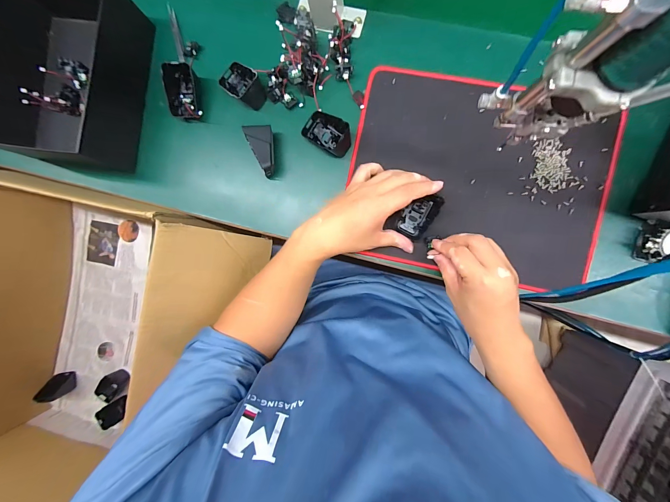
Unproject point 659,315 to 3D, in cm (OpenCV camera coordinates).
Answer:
(44.3, 8.8, 38.4)

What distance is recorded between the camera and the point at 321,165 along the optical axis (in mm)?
418

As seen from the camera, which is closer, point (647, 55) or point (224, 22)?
point (647, 55)

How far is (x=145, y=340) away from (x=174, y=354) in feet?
0.16

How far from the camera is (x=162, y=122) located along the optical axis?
1.447ft

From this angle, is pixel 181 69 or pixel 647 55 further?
pixel 181 69

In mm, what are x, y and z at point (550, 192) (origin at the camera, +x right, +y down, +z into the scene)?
(292, -80, 382)

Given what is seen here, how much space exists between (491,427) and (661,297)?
0.31m

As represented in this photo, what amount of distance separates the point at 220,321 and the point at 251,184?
0.21 metres

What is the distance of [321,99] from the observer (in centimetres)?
41.5

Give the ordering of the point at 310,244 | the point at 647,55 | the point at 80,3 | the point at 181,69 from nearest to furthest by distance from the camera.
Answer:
the point at 647,55 < the point at 310,244 < the point at 181,69 < the point at 80,3

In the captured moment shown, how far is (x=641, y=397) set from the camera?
674mm

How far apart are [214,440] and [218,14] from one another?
55.4cm

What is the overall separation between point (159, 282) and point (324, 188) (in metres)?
0.26

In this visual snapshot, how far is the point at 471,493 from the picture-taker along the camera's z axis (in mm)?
220

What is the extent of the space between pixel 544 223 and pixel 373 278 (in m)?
0.28

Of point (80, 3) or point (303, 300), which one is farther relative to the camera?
point (80, 3)

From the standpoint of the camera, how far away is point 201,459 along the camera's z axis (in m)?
0.22

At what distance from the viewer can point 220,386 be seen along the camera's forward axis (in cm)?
30.3

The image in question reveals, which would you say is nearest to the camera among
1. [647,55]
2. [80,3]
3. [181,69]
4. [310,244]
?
[647,55]

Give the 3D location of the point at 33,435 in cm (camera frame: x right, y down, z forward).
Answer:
(-59.3, 36.3, 55.5)

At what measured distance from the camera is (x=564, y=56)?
0.16 m

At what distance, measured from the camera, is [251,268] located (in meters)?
0.48
